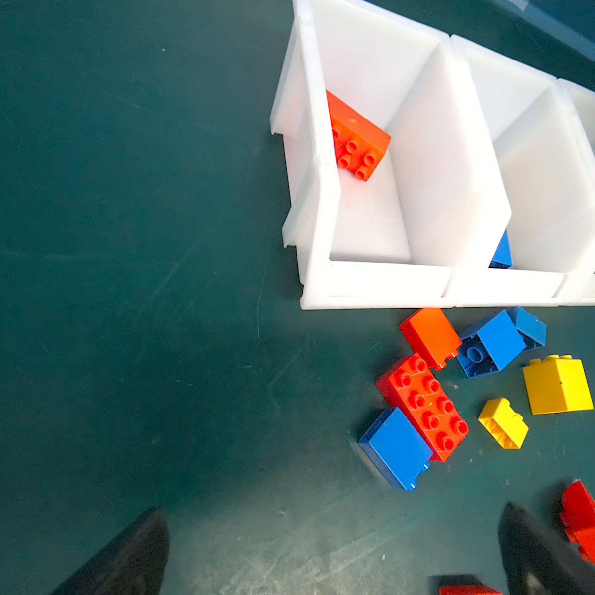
Q: In the camera image, which way does the gripper travel when it goes straight from the blue lego at pixel column 392, row 443 over to the yellow brick at pixel column 554, row 377: left or right?
A: Right.
Q: Would shifting the yellow brick at pixel column 554, row 377 to the left, in the camera's view, reduce its clearance from the blue lego at pixel column 392, row 443?
A: Yes.
